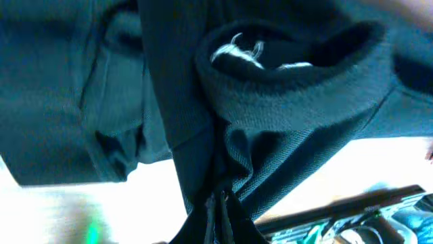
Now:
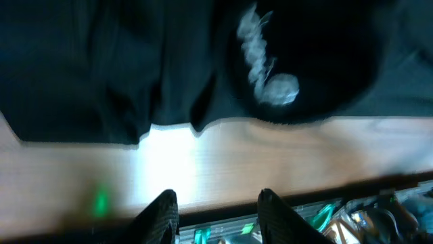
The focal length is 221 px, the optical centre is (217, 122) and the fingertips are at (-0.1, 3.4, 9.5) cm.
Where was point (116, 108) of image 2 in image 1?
[104, 150]
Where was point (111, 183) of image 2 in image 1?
[101, 216]
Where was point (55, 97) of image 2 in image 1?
[51, 142]
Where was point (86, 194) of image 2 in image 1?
[79, 227]
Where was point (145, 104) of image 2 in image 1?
[131, 145]
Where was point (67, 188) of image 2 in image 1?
[60, 224]
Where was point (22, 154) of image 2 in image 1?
[20, 194]
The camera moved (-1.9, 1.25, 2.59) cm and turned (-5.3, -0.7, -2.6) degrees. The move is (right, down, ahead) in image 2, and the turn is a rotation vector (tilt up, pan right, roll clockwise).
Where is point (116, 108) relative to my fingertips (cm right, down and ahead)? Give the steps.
In image 1: (104, 150)
Lens distortion: small
Corrected for the turn = (104, 150) rotated by (5.3, 0.7, 2.6) degrees = (107, 124)
Shift in y = 124 − 108 = 16 px
Pixels from centre = 124 − 122 = 2 px
Depth = (focal length × move down − pixels from centre × move ahead) / shift = (221 × 1.25 − 2 × 2.59) / 16 = (276.25 − 5.18) / 16 = 271.07 / 16 = 16.9 cm
Right of the camera = (x − centre x) × depth / focal length = (116 − 217) × 16.9 / 221 = -7.7 cm
Down from the camera = (y − centre y) × depth / focal length = (108 − 122) × 16.9 / 221 = -1.1 cm
Offset = (right, down, depth) − fingertips = (-7.7, -1.1, 16.9) − (-0.1, 3.4, 9.5) = (-7.6, -4.5, 7.4) cm
Between the fingers? no
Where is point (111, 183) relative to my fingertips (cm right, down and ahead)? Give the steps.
In image 1: (101, 216)
Lens distortion: small
Corrected for the turn = (101, 216) rotated by (5.3, 0.7, 2.6) degrees = (105, 187)
Shift in x = 105 − 111 = -6 px, too small to triangulate
Estimated depth ≈ 22.0 cm
Right of the camera ≈ -10.7 cm
Down from the camera ≈ 6.1 cm
Offset = (right, down, depth) − fingertips = (-10.7, 6.1, 22.0) − (-0.1, 3.4, 9.5) = (-10.6, 2.7, 12.5) cm
Between the fingers? no
